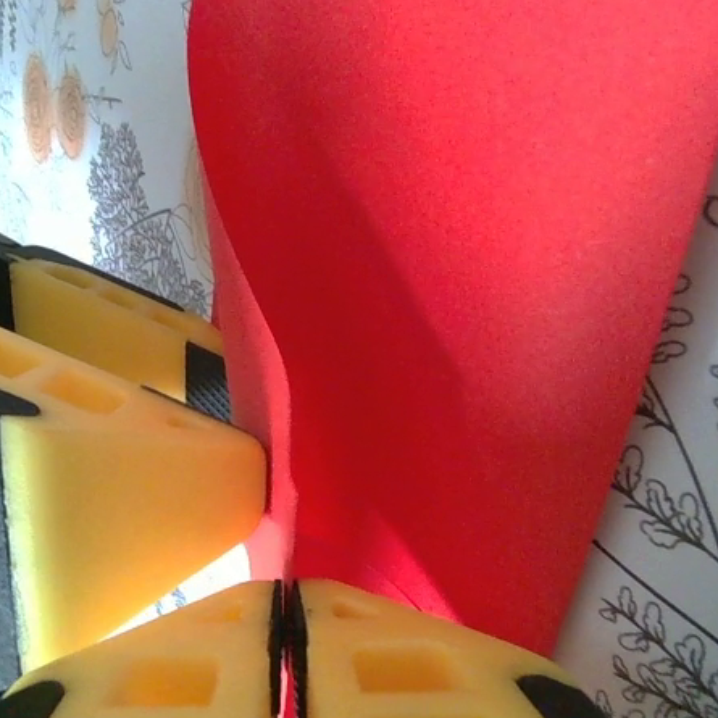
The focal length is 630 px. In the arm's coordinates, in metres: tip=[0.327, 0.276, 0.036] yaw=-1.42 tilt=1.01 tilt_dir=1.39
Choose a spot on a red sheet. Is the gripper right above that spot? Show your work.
Red sheet: at (459, 166)
Where the gripper would land: (374, 574)
Offset right in the picture ≈ 0.016 m
Offset up in the picture ≈ 0.062 m
Picture right, in the arm's axes = (cos(yaw), sin(yaw)) = (cos(-1.42), sin(-1.42)) = (0.150, -0.989)
Picture up, in the arm's axes = (-sin(yaw), cos(yaw)) = (0.989, 0.150)
Move = offset right × picture right + offset up × picture up = 0.016 × (0.150, -0.989) + 0.062 × (0.989, 0.150) = (0.064, -0.007) m
Goal = tip + move = (0.327, 0.276) + (0.064, -0.007) = (0.391, 0.269) m
Length of the move = √(0.064² + (-0.007)²) = 0.064 m
Lined up (within 0.02 m)? 0.064 ≥ 0.02, so no
